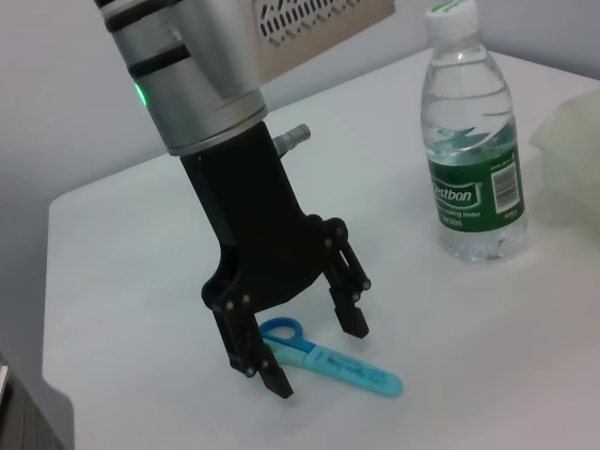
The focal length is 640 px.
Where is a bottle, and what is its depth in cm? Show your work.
Position in the image: (468, 114)
Opposite edges: (451, 2), (487, 259)
Size in pixels = √((487 − 451)² + (259 − 2)²) = 260 px
True size ≈ 17.9 cm
Depth = focal length × true size / size in pixels = 640 × 17.9 / 260 = 44.1 cm
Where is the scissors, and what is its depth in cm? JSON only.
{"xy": [295, 351], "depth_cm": 43.6}
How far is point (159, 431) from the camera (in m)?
0.420
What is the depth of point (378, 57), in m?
0.916
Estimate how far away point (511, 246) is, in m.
0.460
